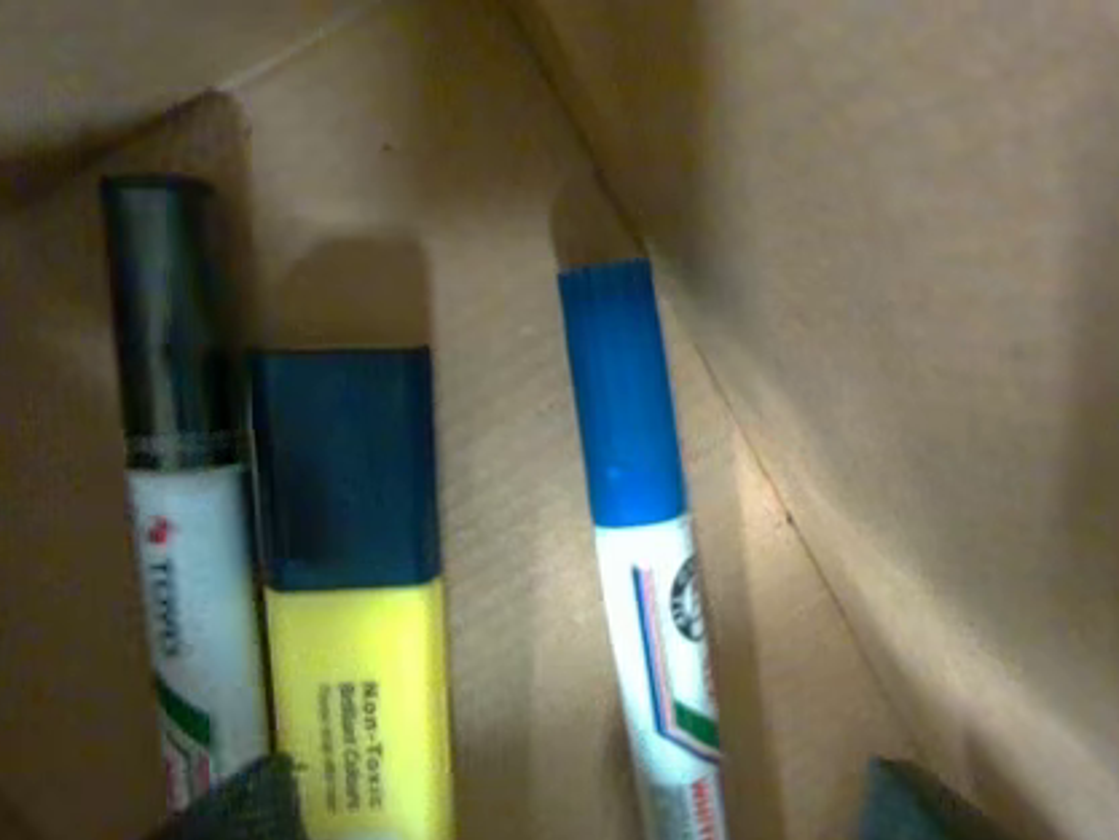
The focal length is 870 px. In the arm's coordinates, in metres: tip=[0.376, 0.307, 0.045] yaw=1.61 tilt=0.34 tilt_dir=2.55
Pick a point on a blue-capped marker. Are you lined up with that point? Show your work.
Blue-capped marker: at (645, 554)
Going straight down, the gripper lands at: (526, 648)
Offset right in the picture ~ 0.016 m
Offset up in the picture ~ 0.018 m
Picture right, in the arm's axes = (cos(yaw), sin(yaw)) = (cos(1.61), sin(1.61)) = (-0.039, 0.999)
Picture up, in the arm's axes = (-sin(yaw), cos(yaw)) = (-0.999, -0.039)
Move = offset right * picture right + offset up * picture up = 0.016 * (-0.039, 0.999) + 0.018 * (-0.999, -0.039) = (-0.019, 0.015) m
Goal = tip + move = (0.376, 0.307) + (-0.019, 0.015) = (0.357, 0.322) m
Length of the move = sqrt((-0.019)**2 + 0.015**2) = 0.024 m
Lined up (within 0.02 m)? 0.024 >= 0.02, so no
